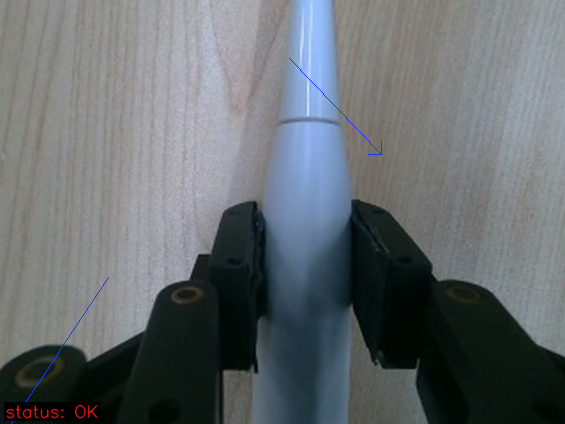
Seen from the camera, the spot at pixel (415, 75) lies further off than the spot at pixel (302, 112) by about 1 inch.
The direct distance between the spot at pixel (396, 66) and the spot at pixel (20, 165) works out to 4 inches.
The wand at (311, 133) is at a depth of 3 inches.
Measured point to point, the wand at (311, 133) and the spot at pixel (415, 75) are 2 inches apart.
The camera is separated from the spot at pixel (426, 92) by 4 inches.
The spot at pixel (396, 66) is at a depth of 4 inches.
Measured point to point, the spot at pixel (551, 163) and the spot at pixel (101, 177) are 5 inches apart.
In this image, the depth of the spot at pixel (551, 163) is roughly 4 inches.
